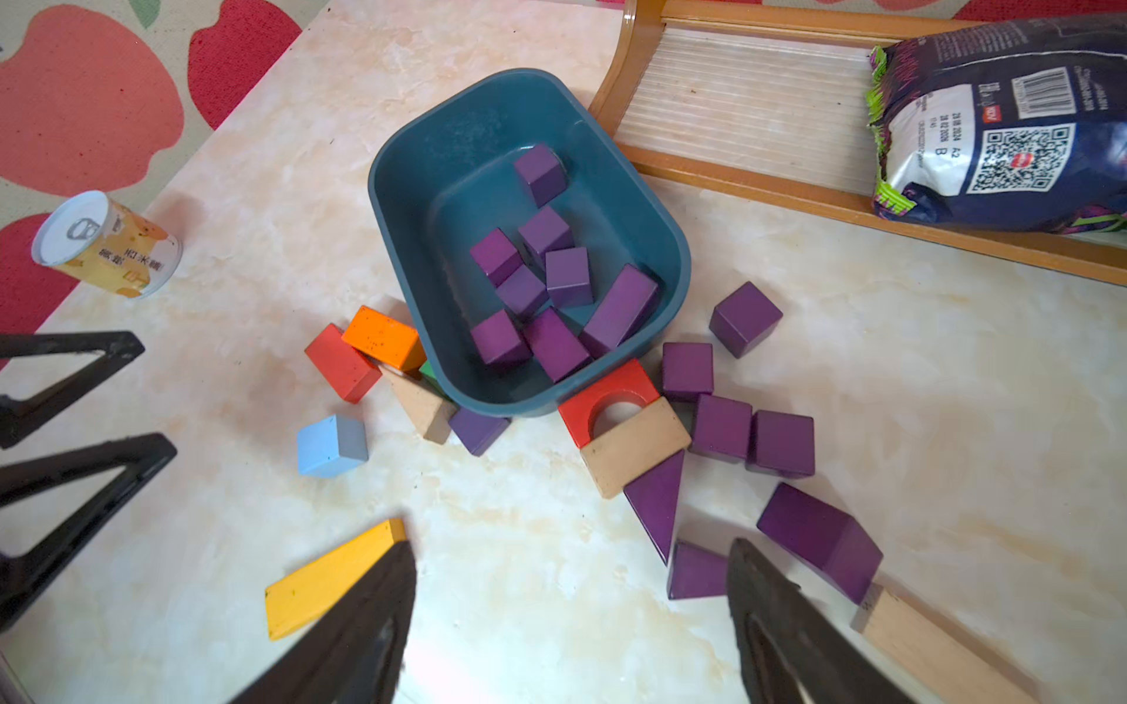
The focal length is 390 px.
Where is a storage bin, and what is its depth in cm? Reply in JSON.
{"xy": [463, 153], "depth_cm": 34.6}
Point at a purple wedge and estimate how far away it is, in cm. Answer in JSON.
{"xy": [696, 571], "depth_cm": 20.1}
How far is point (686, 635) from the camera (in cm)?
21.6
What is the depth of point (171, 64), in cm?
45.4
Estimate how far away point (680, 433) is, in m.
0.23
